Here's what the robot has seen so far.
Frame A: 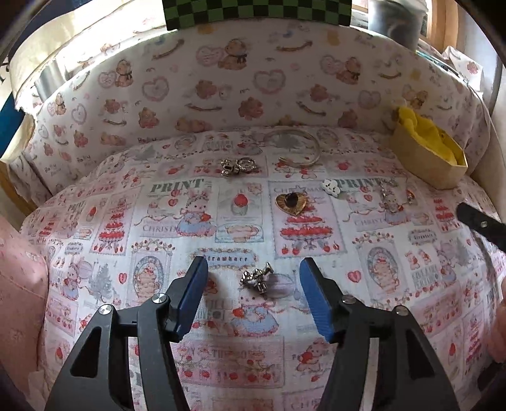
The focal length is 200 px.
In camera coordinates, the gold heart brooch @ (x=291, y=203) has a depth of 152 mm.
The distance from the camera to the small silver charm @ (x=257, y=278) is 116 mm.
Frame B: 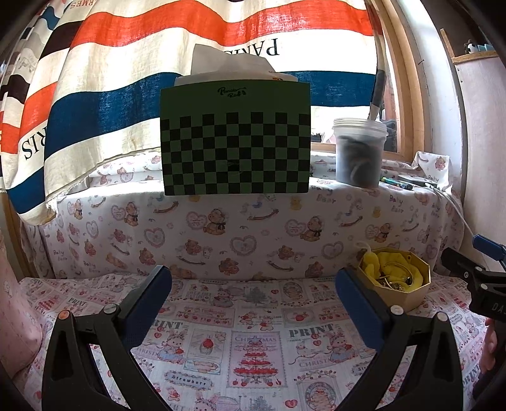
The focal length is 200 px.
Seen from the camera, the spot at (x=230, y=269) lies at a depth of 277 mm.
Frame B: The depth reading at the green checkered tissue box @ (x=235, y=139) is 199 mm.
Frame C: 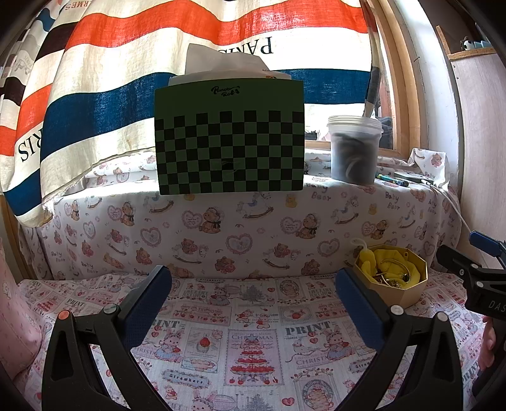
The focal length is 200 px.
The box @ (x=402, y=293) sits 167 mm from the camera.
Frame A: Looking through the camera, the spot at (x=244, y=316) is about 104 mm away.
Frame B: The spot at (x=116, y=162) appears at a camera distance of 326 mm.
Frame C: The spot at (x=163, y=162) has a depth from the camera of 204 mm.
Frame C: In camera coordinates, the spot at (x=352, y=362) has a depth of 128 mm.
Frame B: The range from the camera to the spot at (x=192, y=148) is 201 mm.
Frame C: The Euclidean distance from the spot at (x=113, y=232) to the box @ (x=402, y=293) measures 420 mm.
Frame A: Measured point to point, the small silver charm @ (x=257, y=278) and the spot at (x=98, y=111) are 279 mm apart.
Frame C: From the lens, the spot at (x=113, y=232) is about 254 mm away.
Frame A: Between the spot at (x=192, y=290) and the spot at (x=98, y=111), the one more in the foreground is the spot at (x=192, y=290).
